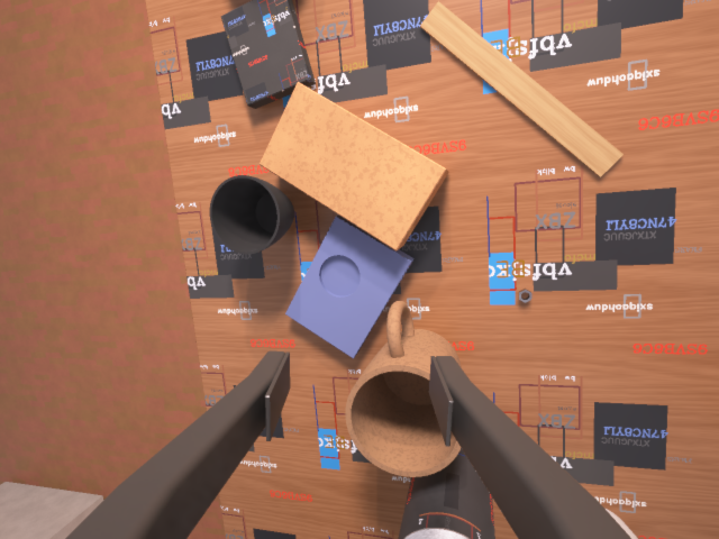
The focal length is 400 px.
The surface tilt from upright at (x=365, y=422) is 2 degrees.
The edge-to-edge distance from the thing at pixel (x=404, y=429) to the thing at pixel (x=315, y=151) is 3.9 centimetres.
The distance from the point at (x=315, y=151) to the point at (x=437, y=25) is 13.4 centimetres.
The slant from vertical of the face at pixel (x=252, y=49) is 90 degrees.
